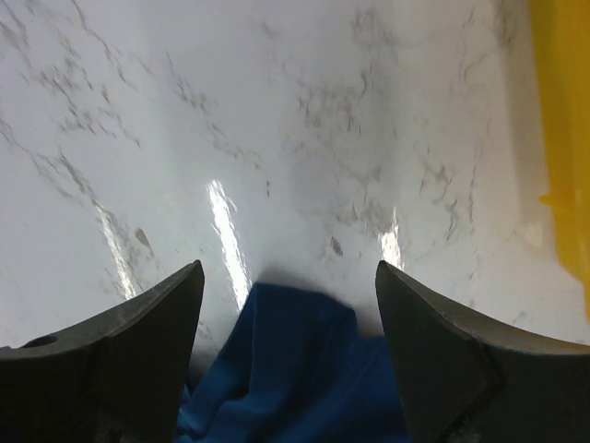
When the blue cloth at 293,376 is the comparison point, does the yellow tray at 560,22 sit closer to the camera or farther from it?
1: farther
2: closer

2: closer

Measured against the blue cloth at 293,376, does the yellow tray at 560,22 sit left or right in the frame?
1: left
2: right

2: right

Ignoring horizontal offset, is the blue cloth at 293,376 down or up from the yellow tray at 560,22 in the frame?
1: down
2: up

1: down

